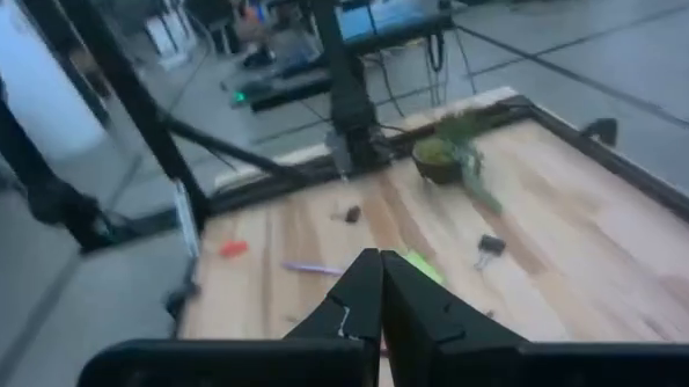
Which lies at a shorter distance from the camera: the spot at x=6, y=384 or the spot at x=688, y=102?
It's the spot at x=6, y=384.

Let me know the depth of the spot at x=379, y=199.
27.9 inches, roughly.

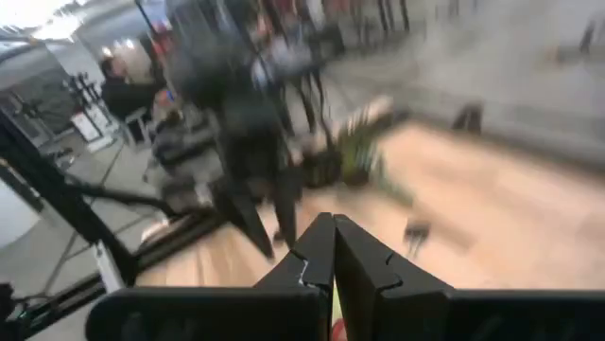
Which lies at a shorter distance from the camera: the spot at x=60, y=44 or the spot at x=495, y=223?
It's the spot at x=495, y=223.

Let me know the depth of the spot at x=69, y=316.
24.0 inches, roughly.

